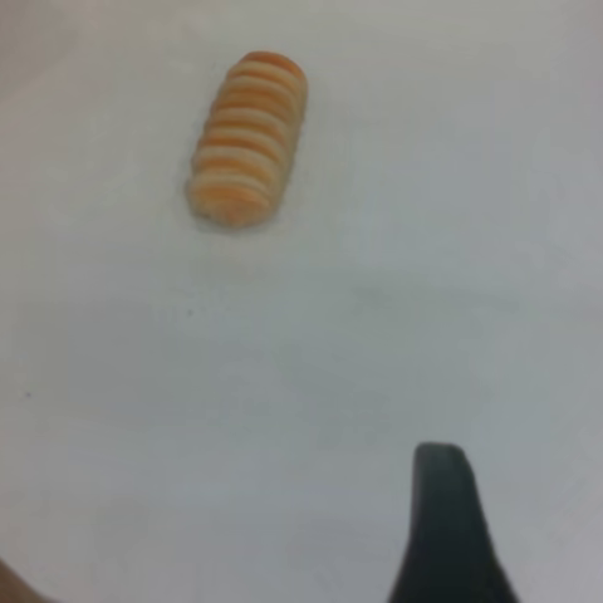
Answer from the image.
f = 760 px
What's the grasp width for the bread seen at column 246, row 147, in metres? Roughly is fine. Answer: Approximately 0.06 metres.
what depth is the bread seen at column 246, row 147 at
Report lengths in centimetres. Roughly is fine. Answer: Somewhere near 49 centimetres.
